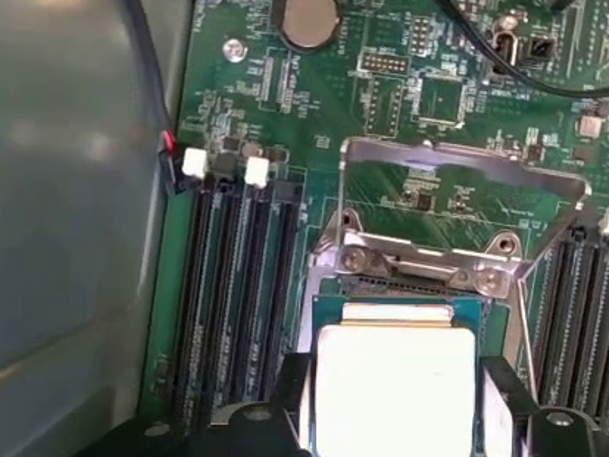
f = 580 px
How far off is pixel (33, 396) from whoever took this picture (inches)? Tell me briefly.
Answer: Along the camera's viewing axis, pixel (33, 396) is 5.9 inches out.
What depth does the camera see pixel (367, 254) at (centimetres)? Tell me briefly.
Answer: The distance from the camera to pixel (367, 254) is 19.6 centimetres.
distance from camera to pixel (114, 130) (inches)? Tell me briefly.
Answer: The camera sees pixel (114, 130) at a depth of 6.6 inches.
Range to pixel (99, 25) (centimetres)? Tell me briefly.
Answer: The z-distance from the camera to pixel (99, 25) is 14.9 centimetres.
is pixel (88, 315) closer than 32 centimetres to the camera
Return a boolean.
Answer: true
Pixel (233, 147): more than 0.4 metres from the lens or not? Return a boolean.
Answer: false
